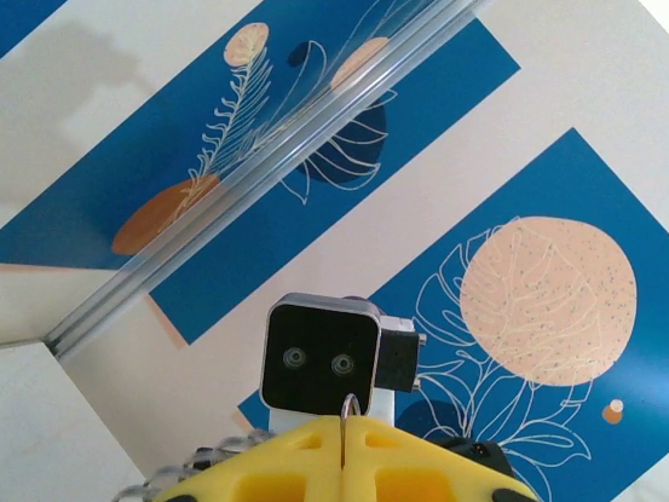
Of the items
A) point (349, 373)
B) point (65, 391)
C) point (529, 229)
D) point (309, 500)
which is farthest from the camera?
point (529, 229)

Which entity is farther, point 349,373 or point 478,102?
point 478,102

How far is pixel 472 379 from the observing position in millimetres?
650

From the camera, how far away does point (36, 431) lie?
1.677ft

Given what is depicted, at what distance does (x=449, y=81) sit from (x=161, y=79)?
0.44 meters

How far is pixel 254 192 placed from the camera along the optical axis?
68.5 cm

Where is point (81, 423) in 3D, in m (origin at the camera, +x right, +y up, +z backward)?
(-0.311, -0.213, -0.576)

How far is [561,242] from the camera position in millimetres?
658

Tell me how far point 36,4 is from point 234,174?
1.289ft

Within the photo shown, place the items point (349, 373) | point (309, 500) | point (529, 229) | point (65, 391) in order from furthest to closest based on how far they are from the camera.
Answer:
point (529, 229), point (65, 391), point (349, 373), point (309, 500)

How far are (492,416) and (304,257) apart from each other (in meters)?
0.34

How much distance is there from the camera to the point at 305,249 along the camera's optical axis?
0.68m

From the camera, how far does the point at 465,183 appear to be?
2.211 ft

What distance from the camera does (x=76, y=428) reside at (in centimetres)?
56.5

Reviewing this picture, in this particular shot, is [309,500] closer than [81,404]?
Yes

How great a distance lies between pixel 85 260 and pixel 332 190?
1.089ft

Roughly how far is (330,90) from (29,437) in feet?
1.80

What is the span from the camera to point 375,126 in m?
0.69

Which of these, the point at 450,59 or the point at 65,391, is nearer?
the point at 65,391

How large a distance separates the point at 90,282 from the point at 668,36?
0.87m

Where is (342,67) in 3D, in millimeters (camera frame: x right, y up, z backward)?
(11, 240, -627)

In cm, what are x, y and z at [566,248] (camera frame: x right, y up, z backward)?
(32.3, 0.3, -65.7)

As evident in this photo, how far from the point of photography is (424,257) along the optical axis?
669mm
